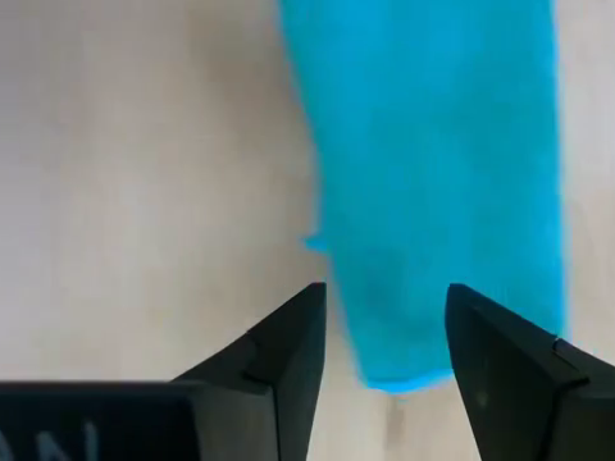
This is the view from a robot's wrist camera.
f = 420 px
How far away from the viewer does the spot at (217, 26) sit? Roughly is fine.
6 in
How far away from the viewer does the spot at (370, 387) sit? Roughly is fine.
6 in
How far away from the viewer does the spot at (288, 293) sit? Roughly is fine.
6 in
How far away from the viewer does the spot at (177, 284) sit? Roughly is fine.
6 in
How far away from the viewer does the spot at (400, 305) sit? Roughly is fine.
6 in
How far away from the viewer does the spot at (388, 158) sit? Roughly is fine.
6 in
